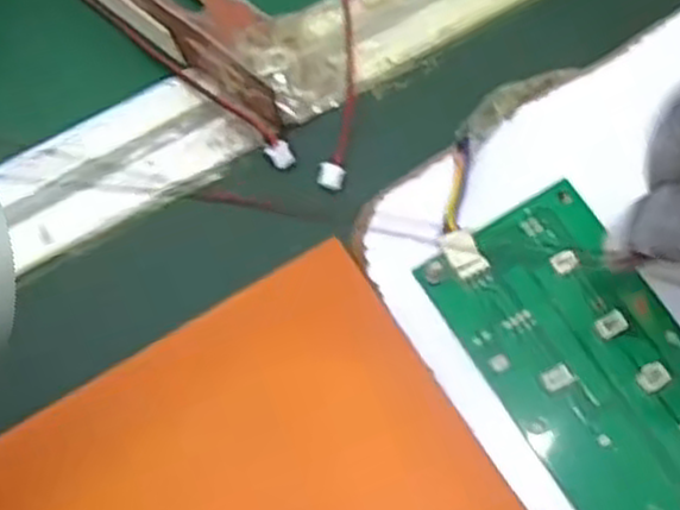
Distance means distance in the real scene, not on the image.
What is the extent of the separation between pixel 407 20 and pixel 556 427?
0.177 meters

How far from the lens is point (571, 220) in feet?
0.992

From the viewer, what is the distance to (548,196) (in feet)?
1.006

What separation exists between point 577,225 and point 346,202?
8.6 cm

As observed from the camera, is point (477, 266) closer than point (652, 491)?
No

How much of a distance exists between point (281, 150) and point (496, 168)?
82 millimetres

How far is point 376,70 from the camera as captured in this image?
35.2cm

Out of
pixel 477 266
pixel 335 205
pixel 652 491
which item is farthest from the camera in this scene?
pixel 335 205

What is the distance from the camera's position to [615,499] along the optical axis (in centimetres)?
26.8

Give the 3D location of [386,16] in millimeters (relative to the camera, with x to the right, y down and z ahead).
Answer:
(19, -96, 362)

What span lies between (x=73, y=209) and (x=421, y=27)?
0.492ft

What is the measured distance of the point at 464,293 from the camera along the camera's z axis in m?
0.296

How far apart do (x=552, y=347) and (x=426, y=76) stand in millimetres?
126

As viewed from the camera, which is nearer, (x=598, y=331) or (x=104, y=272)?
(x=598, y=331)

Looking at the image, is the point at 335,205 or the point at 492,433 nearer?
the point at 492,433

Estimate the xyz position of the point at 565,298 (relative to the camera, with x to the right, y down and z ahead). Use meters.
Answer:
(0.076, 0.015, 0.292)

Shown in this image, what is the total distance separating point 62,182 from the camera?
1.122 feet

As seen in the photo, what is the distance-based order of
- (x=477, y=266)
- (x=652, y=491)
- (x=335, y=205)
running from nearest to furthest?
(x=652, y=491), (x=477, y=266), (x=335, y=205)

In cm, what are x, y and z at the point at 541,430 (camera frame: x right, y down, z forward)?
(6.5, 5.7, 28.0)

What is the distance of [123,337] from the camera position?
33.8 centimetres

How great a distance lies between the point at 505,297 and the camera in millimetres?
295

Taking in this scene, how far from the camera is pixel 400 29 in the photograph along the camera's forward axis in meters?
0.359

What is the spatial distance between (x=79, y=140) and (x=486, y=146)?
0.154 meters
